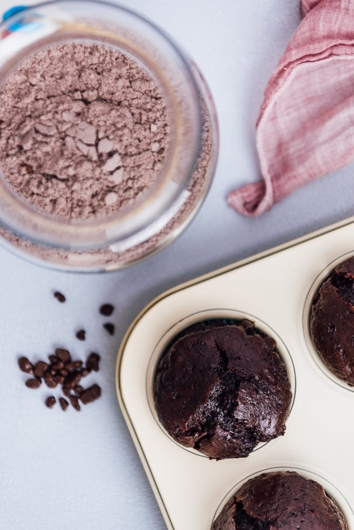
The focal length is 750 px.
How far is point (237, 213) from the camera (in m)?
0.378
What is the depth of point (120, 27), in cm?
30.5
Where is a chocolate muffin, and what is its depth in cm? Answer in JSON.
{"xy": [222, 389], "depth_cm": 33.5}
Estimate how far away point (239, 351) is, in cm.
34.1
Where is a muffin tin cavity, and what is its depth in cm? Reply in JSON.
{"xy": [206, 324], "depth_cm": 35.6}
